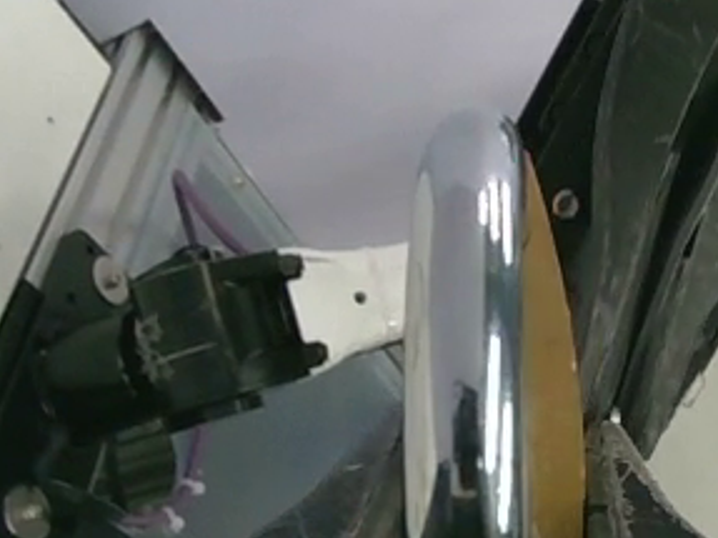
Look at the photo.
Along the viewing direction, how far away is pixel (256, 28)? 32.7 inches
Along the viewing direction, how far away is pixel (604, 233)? 8.5 inches
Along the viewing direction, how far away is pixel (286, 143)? 35.8 inches
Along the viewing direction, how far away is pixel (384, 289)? 22.4 inches
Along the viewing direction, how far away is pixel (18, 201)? 25.6 inches
